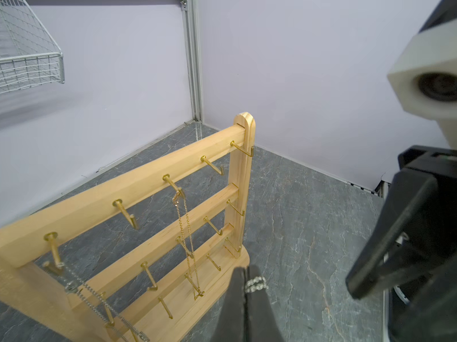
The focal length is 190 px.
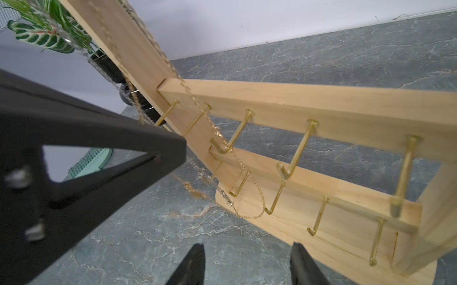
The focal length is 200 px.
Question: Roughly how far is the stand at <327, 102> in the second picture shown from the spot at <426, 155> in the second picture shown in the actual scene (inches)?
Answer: Looks like 1.7 inches.

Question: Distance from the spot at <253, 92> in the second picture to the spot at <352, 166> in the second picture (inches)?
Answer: Best guess: 8.1 inches.

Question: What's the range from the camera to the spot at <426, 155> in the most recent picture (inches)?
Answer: Close to 2.8 inches.

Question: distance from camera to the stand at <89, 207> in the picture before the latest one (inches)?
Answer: The camera is 5.8 inches from the stand at <89, 207> in the picture before the latest one.

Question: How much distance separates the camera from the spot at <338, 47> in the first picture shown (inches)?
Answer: Roughly 18.8 inches.

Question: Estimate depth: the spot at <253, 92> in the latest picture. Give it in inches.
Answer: Approximately 4.4 inches.

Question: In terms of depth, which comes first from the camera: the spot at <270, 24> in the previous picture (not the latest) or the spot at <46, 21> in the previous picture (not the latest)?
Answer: The spot at <46, 21> in the previous picture (not the latest), it seems.

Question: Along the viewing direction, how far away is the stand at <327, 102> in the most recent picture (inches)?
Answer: Looks like 3.3 inches.

